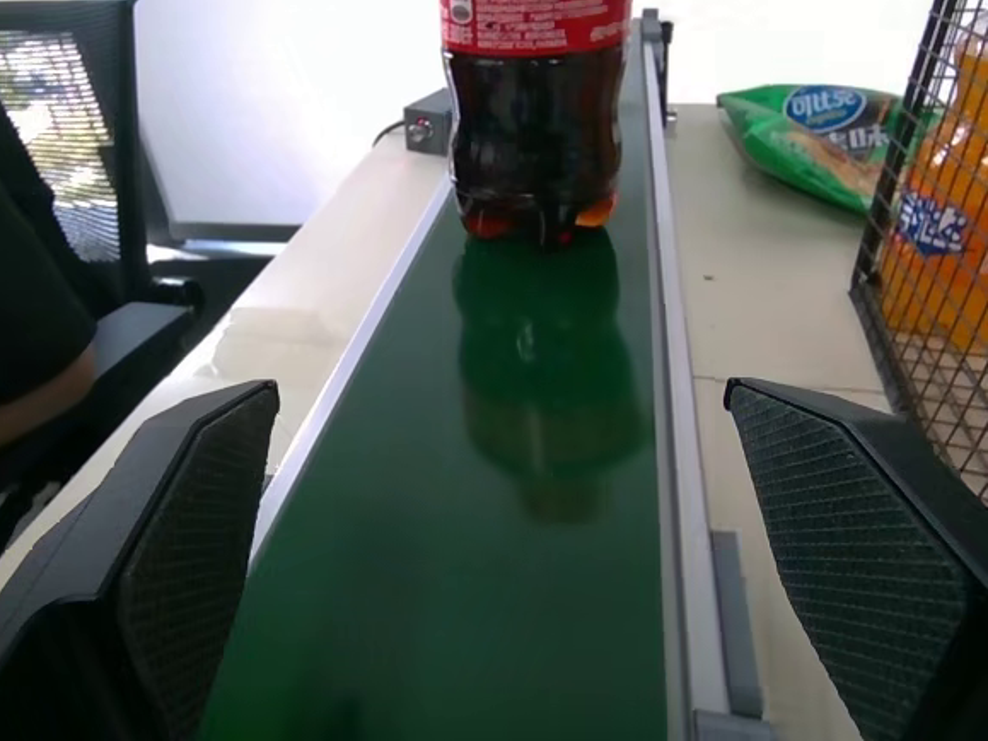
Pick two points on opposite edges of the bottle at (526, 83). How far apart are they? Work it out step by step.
Actual span ≈ 5.2 cm
Edges: (447, 83), (621, 83)
Span in pixels = 621 - 447 = 174 px
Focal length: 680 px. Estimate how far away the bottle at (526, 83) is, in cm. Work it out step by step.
Distance = focal length × actual span / span in pixels = 680 × 5.2 / 174 = 20.3 cm
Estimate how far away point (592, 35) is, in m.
0.188
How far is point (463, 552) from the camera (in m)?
0.134
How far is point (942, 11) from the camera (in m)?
0.258
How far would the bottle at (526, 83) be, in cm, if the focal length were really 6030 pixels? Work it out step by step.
Distance = focal length × actual span / span in pixels = 6030 × 5.2 / 174 = 180.2 cm
